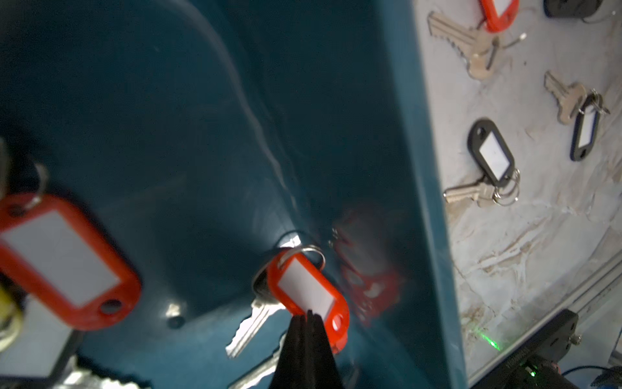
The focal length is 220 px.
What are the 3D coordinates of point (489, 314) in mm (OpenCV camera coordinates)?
(166, 96, 199)

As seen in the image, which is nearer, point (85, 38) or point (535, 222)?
point (85, 38)

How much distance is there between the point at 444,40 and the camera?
0.108m

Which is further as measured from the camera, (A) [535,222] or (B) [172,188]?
(A) [535,222]

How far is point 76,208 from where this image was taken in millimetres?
71

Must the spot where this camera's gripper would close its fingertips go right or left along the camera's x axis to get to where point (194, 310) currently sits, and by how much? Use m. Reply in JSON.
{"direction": "left", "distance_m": 0.049}

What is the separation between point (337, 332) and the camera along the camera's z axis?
102 mm

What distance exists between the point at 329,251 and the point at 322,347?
0.039 m

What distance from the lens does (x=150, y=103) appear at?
0.071 metres

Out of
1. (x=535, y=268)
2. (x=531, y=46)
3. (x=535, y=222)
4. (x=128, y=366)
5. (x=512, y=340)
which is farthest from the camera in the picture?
(x=512, y=340)

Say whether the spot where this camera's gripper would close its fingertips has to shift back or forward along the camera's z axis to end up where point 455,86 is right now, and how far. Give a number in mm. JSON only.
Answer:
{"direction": "forward", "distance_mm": 23}

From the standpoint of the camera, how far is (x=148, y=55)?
0.068 m

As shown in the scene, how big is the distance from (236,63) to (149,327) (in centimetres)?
10.2

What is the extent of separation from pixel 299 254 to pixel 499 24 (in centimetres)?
14.8

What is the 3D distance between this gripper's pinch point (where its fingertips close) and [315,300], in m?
0.010

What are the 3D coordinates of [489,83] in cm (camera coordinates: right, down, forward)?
(10.4, -6.4, 12.6)

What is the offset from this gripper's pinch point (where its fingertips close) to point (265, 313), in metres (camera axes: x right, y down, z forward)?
(-0.021, 0.001, 0.013)

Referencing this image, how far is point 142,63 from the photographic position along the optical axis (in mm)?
67

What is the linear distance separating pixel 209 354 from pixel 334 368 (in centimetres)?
7.0

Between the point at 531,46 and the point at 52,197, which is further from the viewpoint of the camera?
the point at 531,46

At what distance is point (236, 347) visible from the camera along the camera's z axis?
0.352ft

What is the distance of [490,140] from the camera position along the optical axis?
13.4cm

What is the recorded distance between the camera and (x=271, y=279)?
9.6cm

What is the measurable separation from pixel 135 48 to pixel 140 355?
108 millimetres

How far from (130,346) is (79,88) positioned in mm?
90

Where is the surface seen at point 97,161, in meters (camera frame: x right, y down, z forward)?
(-0.067, -0.012, 0.069)

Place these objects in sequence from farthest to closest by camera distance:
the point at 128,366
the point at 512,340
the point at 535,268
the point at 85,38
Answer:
1. the point at 512,340
2. the point at 535,268
3. the point at 128,366
4. the point at 85,38
